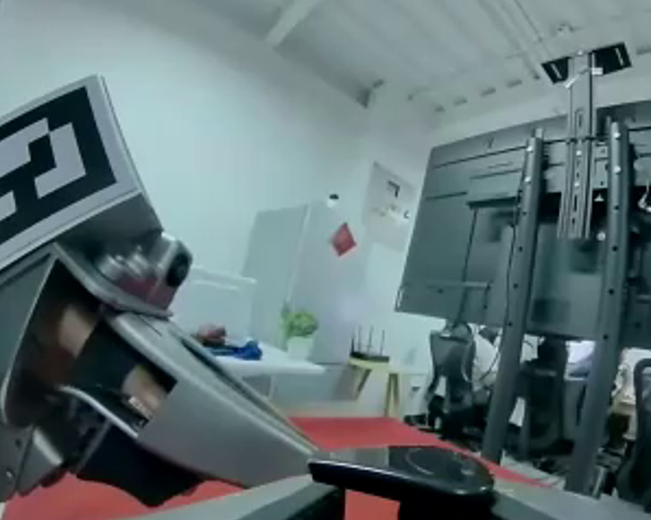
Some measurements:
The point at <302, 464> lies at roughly 5 inches from the camera.
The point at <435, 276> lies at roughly 42 inches from the camera.
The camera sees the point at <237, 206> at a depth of 87 inches.
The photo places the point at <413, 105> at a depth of 114 inches.
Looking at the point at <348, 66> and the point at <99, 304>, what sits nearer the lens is the point at <99, 304>.
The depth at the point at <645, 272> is 21 inches.
